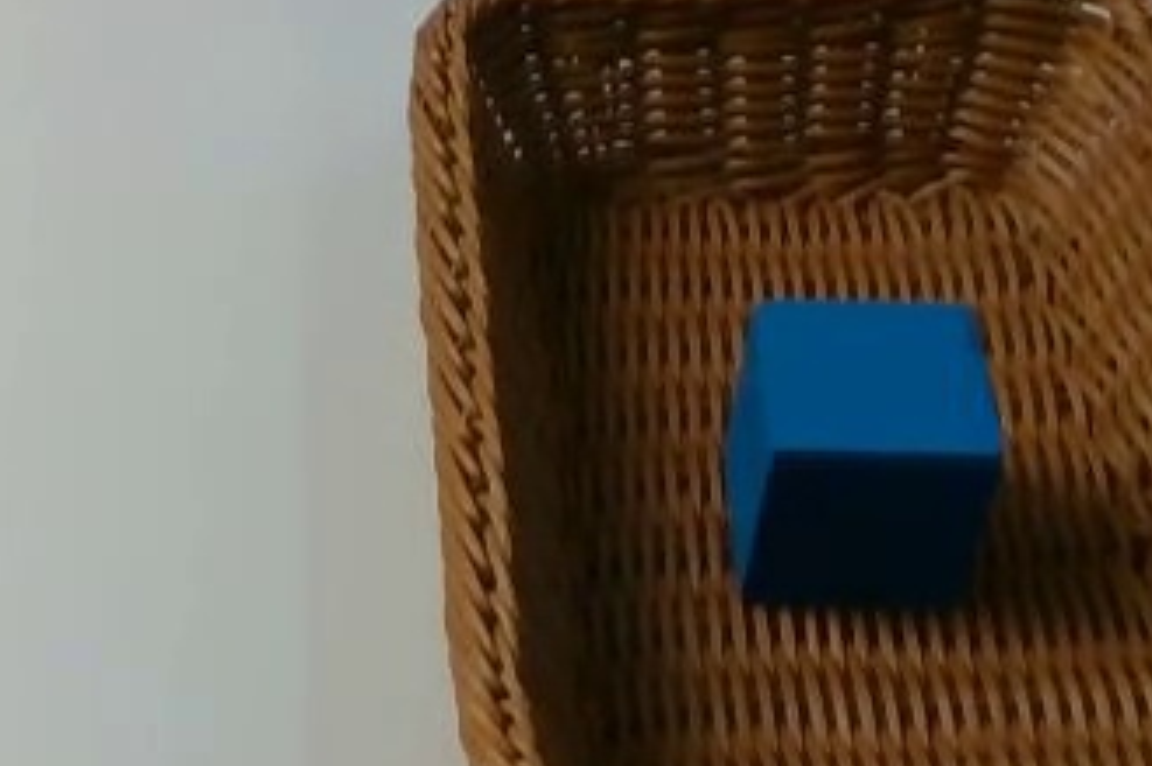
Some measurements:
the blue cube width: 0.06 m
